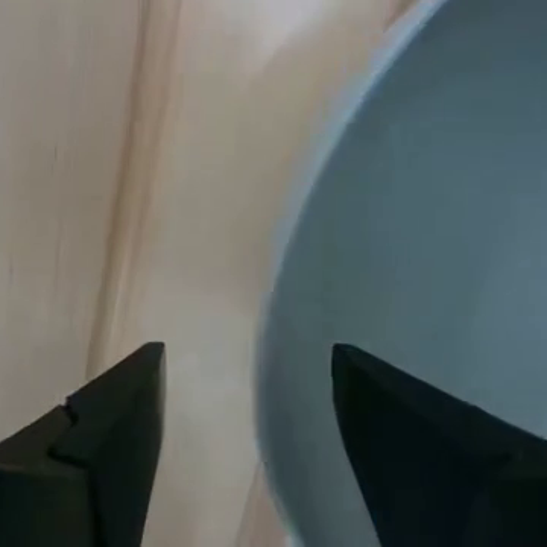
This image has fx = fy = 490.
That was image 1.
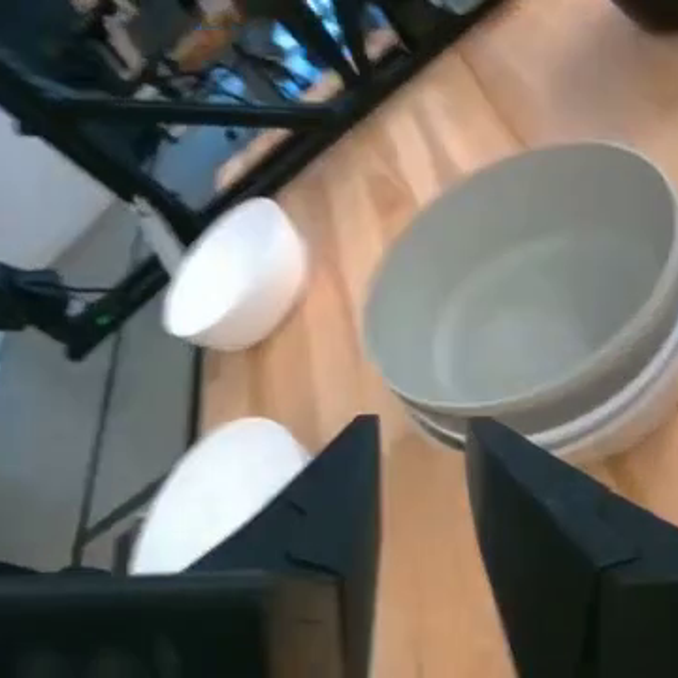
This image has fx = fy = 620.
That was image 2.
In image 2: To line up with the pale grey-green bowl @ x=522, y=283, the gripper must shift right.
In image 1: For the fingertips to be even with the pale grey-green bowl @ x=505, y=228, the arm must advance 0.050 meters.
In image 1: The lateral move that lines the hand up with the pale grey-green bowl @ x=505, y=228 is 0.082 meters right.
